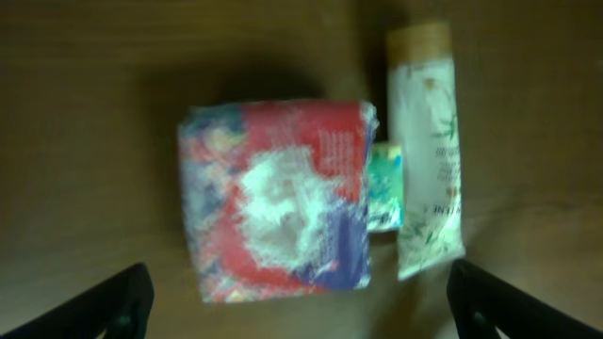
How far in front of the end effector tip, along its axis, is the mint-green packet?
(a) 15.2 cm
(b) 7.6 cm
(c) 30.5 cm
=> (a) 15.2 cm
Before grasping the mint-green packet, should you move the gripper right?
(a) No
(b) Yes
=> (b) Yes
